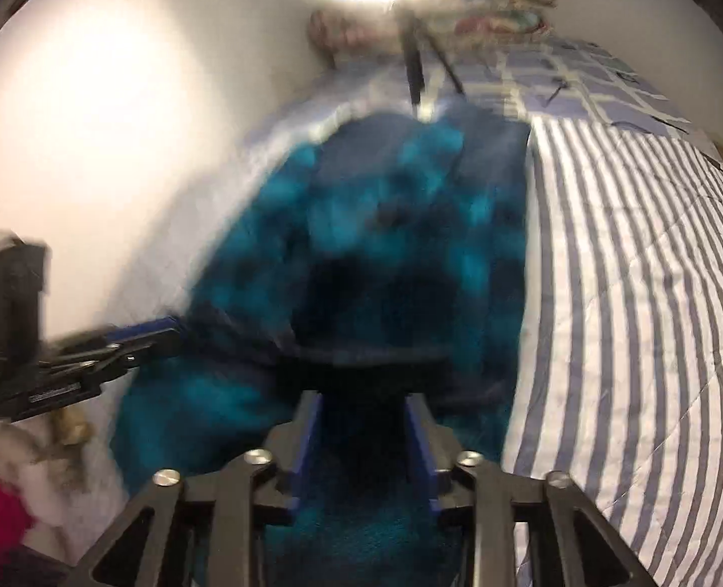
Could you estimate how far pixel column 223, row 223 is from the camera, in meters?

The camera sees pixel column 223, row 223 at a depth of 0.382 m.

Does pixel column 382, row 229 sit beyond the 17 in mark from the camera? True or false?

False

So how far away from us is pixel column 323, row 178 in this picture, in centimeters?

The z-distance from the camera to pixel column 323, row 178 is 29.6 cm.

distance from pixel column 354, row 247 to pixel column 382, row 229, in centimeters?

Measured point to point, pixel column 354, row 247 and pixel column 382, row 229 are 2.1 cm apart.

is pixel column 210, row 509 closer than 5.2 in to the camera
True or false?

True

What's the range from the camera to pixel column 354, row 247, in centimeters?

In this image, the depth of pixel column 354, row 247 is roughly 18.0 cm.

